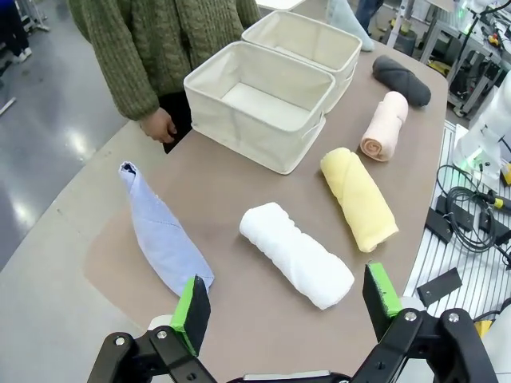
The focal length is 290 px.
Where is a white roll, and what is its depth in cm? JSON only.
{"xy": [316, 273], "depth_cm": 45.7}
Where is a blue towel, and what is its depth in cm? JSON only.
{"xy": [176, 259], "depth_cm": 45.6}
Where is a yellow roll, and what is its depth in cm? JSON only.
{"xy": [368, 215], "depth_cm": 51.2}
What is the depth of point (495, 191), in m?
0.785
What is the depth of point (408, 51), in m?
2.206
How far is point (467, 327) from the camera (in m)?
0.069
